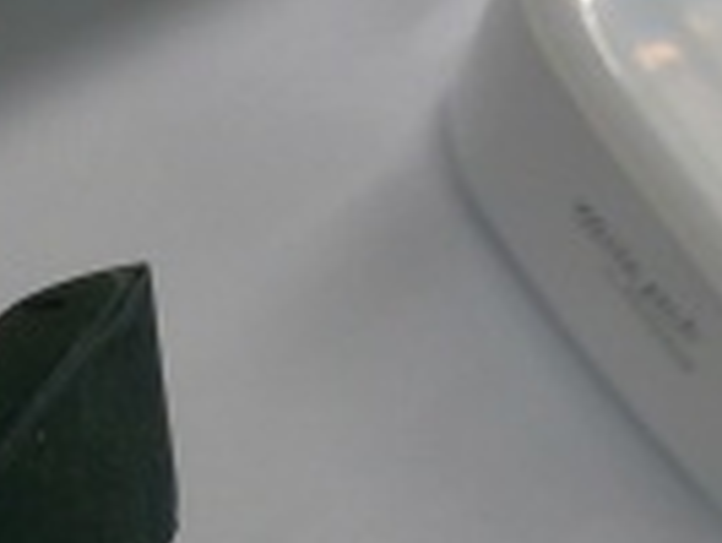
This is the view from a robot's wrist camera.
Question: Please report the distance between the lens and the spot at (594,409). Use centimetres.
Answer: 19.2

Question: Give an estimate of the distance between the spot at (594,409) and the spot at (100,236). Use centimetres.
Answer: 8.4

Question: How far does the camera sit from the spot at (290,431), in centimetres?
Answer: 18.3

Question: How far is the spot at (371,2) from me, looking through this camera, in centimetres?
Answer: 21.0

Question: Does the spot at (100,236) appear deeper in the image than the spot at (637,138)? (yes/no)
Answer: yes

